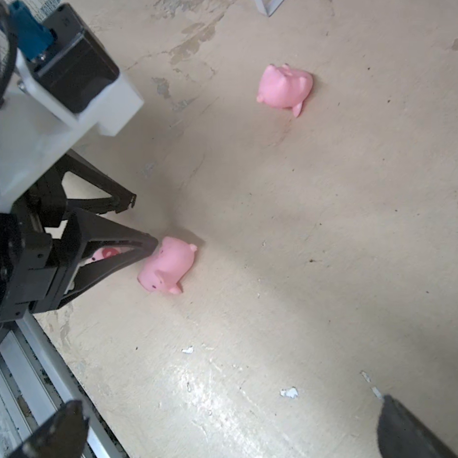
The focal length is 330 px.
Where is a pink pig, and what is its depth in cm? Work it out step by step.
Pixel: (284, 90)
Endpoints: (260, 78), (306, 96)
Span in pixels = sqrt((306 - 260)**2 + (96 - 78)**2) = 49 px
True span ~ 3.8 cm
Distance = focal length * true span / span in pixels = 330 * 3.8 / 49 = 25.6 cm
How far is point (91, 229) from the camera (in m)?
0.187
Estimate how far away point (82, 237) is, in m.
0.179
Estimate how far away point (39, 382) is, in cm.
30.0
